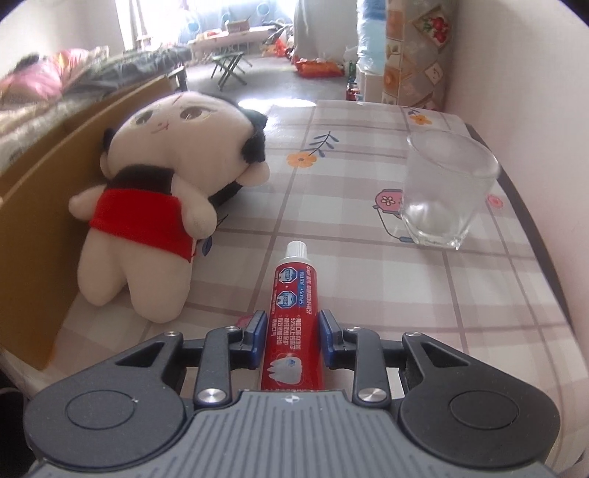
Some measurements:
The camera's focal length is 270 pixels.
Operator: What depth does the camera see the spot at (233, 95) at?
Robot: Its depth is about 176 centimetres.
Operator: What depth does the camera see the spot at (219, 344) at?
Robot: Its depth is about 8 centimetres.
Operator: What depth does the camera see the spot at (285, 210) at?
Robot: Its depth is about 25 centimetres.
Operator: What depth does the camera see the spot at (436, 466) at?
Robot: Its depth is about 3 centimetres.
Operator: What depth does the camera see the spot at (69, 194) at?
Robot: Its depth is about 18 centimetres.
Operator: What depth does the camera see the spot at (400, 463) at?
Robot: Its depth is about 4 centimetres.
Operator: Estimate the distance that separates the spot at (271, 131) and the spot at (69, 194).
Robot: About 27 centimetres.
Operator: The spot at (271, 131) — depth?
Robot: Roughly 36 centimetres.
